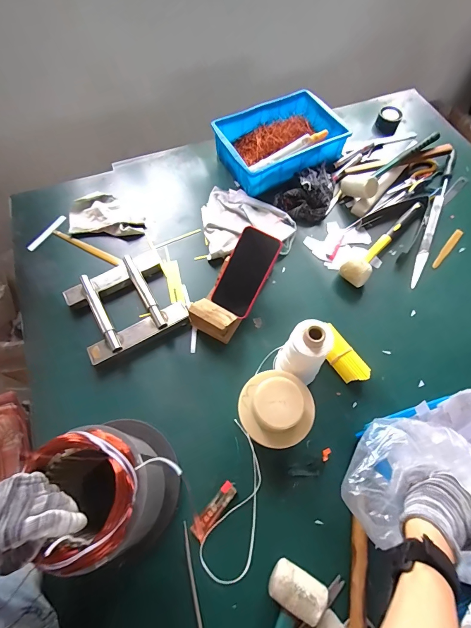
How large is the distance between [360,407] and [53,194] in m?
0.807

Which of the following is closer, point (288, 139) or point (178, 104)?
point (288, 139)

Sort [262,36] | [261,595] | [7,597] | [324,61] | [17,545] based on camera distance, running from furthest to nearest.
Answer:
1. [324,61]
2. [262,36]
3. [261,595]
4. [7,597]
5. [17,545]

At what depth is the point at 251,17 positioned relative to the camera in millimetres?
1152

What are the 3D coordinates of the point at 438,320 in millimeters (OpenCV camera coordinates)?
(403, 13, 647)

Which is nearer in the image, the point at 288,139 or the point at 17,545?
the point at 17,545

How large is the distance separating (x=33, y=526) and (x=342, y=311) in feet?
1.874

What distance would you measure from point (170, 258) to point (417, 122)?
2.586 ft

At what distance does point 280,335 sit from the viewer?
0.628 meters

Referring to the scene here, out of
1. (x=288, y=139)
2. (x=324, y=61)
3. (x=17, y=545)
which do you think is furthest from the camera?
(x=324, y=61)

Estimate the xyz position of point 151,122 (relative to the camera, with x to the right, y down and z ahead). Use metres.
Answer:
(-0.342, -0.782, 1.325)

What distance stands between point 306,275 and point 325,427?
30.5 centimetres

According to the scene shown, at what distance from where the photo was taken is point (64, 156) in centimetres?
136.7

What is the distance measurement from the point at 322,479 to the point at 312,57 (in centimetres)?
155.0

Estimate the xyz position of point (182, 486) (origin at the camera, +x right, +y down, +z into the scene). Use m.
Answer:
(-0.085, 0.276, 0.527)

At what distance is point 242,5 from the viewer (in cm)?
110.8

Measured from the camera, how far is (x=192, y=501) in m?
0.514

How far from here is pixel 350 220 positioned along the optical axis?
2.477ft

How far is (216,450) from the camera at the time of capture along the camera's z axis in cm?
55.1

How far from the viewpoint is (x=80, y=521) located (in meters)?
0.352

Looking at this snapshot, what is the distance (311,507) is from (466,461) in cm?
23.9

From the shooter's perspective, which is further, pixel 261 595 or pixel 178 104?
pixel 178 104

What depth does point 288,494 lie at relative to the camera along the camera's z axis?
520 millimetres
